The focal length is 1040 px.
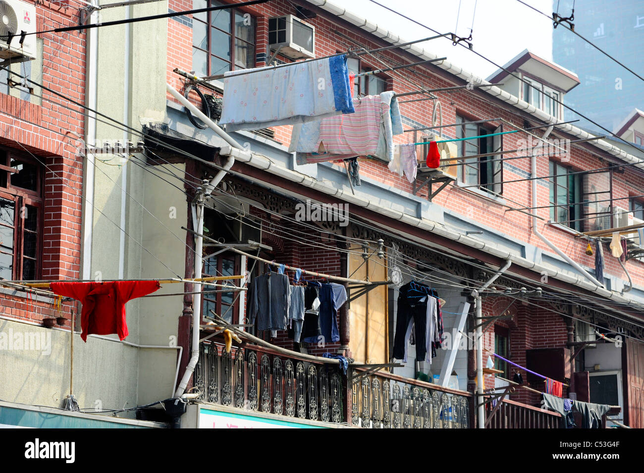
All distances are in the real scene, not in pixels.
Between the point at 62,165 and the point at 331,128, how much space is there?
3.99 m

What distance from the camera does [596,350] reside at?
25.5m

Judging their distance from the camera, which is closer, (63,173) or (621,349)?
(63,173)

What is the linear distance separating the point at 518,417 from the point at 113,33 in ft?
36.9

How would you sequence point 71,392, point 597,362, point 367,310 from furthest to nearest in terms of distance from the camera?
point 597,362 > point 367,310 > point 71,392

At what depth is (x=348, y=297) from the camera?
1669 cm

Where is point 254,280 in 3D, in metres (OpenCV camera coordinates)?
(-0.95, 0.62, 14.69)

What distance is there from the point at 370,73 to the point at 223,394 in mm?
4905

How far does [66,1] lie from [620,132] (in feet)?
68.7

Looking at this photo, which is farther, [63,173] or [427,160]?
[427,160]

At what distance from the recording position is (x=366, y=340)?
1731 cm

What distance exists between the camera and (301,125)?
50.3 ft

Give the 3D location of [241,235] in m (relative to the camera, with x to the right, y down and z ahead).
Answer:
(-1.28, -0.02, 16.61)

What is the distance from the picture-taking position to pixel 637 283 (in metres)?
27.0

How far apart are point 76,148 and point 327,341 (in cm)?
491

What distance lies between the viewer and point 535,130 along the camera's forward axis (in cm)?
2364

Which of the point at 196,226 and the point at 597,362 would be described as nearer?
the point at 196,226

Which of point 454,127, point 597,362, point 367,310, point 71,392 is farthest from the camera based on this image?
point 597,362

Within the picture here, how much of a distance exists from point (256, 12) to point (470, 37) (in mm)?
4881

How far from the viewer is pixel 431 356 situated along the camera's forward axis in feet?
58.3

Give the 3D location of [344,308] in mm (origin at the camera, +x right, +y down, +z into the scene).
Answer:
(351, 1153, 16625)

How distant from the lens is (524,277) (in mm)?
21250

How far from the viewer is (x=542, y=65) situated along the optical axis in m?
25.5
